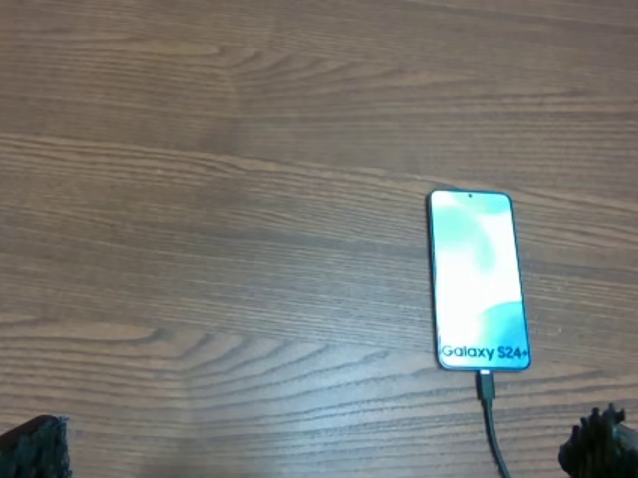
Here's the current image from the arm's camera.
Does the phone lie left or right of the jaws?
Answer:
right
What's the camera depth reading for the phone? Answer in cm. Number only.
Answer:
40.5
